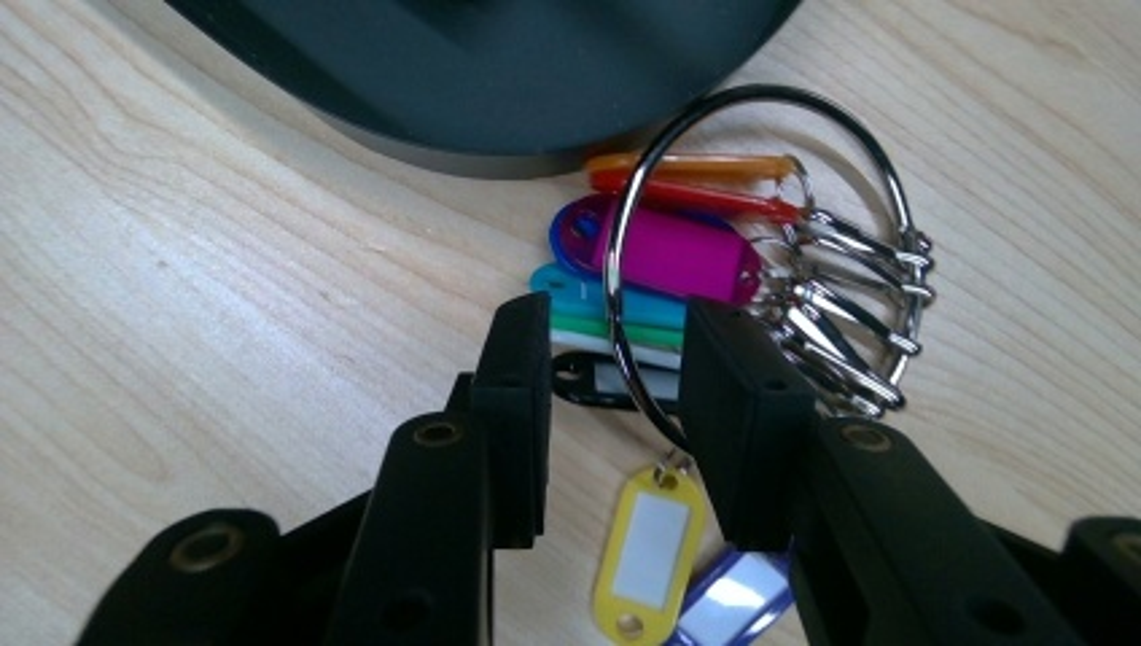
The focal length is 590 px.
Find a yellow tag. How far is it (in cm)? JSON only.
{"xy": [660, 518], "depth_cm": 14.7}
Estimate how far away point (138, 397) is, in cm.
14.5
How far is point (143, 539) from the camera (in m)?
0.15
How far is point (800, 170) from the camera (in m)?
0.15
